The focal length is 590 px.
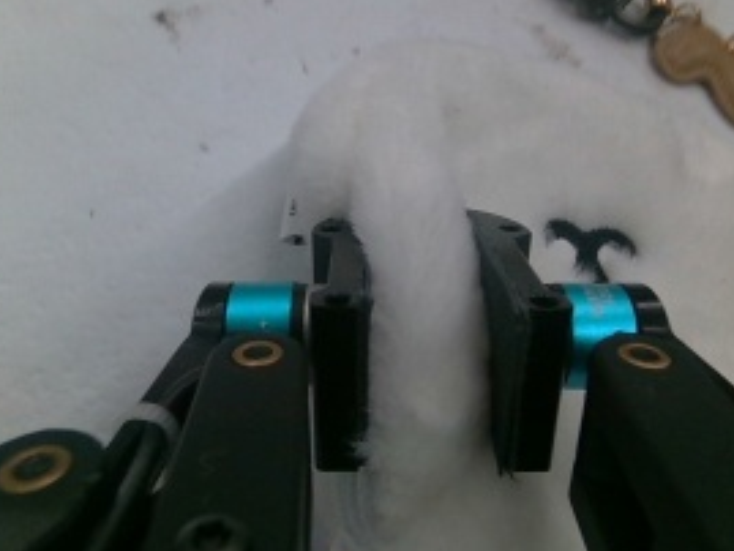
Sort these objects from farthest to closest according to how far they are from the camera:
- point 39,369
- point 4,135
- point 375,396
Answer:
point 4,135
point 39,369
point 375,396

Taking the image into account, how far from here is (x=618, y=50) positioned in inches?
7.55

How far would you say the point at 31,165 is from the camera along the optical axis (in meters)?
0.127

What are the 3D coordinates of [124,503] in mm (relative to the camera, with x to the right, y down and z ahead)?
(-24, 22, 59)

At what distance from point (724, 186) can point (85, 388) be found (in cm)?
16.9

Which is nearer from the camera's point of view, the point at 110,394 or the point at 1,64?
the point at 110,394

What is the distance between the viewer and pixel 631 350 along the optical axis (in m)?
0.076

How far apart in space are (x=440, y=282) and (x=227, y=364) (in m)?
0.037

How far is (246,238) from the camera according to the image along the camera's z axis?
0.130 meters

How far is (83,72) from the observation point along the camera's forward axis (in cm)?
14.1

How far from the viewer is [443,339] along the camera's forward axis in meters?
0.090

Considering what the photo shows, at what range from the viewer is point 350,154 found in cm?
11.4

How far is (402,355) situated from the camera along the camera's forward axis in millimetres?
88

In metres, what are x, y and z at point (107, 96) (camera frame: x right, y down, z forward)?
(-0.062, -0.043, 0.139)

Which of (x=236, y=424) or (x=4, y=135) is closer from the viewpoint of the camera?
(x=236, y=424)

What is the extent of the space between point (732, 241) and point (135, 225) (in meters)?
0.153

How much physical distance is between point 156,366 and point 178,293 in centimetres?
1.6
